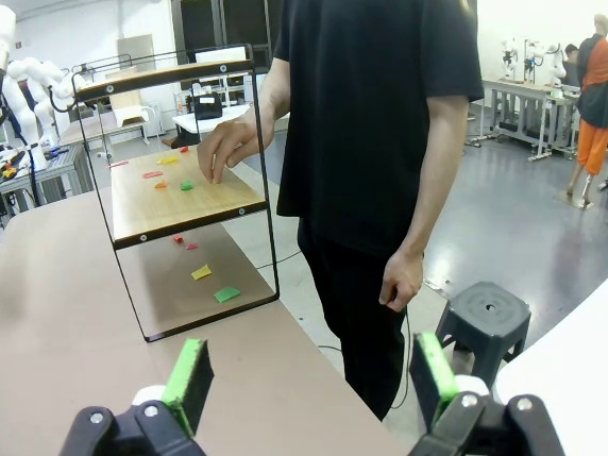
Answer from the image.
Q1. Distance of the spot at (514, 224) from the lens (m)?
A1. About 2.428 metres

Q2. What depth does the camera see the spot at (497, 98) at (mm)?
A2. About 4317 millimetres

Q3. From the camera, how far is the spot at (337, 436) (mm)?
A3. About 356 millimetres

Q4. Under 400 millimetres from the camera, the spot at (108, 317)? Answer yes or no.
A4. No

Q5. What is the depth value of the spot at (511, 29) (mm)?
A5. About 4247 millimetres

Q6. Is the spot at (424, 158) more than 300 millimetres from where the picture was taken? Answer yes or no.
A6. Yes

